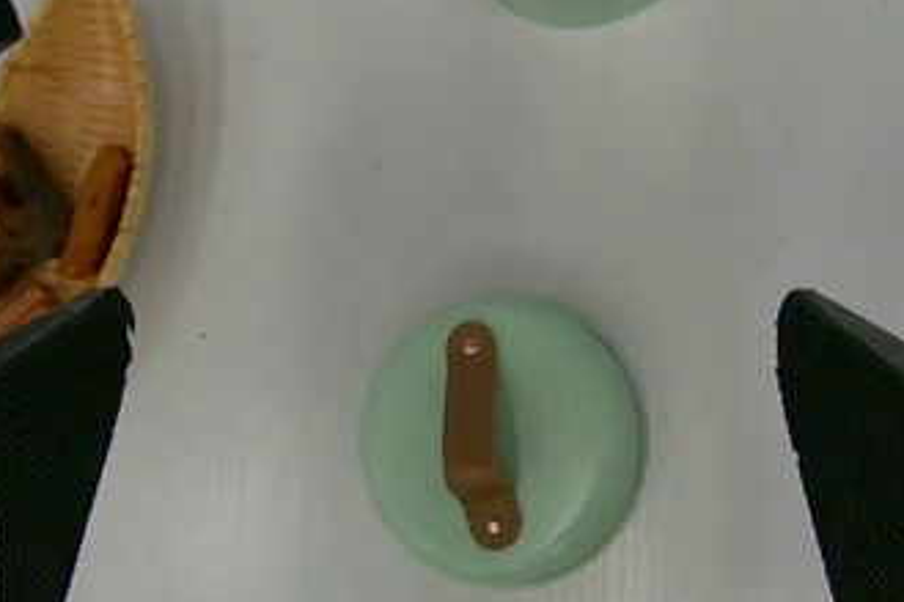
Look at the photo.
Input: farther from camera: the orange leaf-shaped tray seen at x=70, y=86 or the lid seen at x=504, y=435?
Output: orange leaf-shaped tray
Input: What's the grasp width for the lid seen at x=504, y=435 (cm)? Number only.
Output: 10.7
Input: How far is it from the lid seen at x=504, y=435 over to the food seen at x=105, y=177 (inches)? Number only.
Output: 8.3
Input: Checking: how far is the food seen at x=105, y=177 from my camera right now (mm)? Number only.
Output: 471
